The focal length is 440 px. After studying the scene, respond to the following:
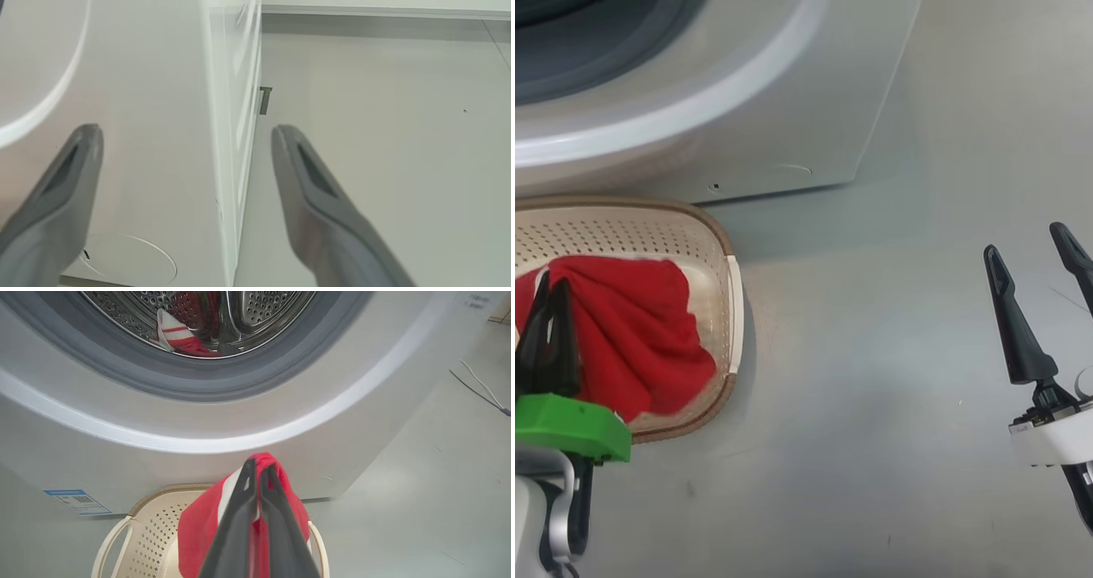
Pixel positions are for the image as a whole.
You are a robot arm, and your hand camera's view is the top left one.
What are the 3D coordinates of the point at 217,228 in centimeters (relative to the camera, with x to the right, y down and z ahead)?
(-3.3, 7.1, 37.6)

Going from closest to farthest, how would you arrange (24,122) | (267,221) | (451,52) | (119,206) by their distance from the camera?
(24,122) → (119,206) → (267,221) → (451,52)

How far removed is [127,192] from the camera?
351 mm

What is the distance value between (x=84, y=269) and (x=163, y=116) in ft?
0.815

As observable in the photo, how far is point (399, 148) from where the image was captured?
680mm

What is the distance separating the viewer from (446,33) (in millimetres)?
912

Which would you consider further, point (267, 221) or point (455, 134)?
point (455, 134)

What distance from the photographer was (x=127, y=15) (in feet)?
0.778

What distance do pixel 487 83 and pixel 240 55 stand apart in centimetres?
56.3

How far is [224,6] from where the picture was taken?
27.5 centimetres

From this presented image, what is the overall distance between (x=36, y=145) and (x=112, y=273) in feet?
0.605

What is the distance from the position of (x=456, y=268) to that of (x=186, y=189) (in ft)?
1.152

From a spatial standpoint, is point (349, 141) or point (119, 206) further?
point (349, 141)

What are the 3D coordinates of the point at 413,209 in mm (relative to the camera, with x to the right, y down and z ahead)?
(193, 79, 603)

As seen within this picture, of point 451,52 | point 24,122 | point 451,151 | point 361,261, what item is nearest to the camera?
point 361,261

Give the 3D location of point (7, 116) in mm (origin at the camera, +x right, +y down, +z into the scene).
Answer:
(-198, -20, 320)

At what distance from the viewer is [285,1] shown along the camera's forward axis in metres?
0.843

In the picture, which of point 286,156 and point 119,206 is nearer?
point 286,156

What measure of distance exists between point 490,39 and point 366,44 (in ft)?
0.752

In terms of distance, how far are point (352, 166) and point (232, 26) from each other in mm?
367

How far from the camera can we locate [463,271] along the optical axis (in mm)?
543

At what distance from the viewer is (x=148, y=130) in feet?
0.984

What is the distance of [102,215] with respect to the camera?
377mm
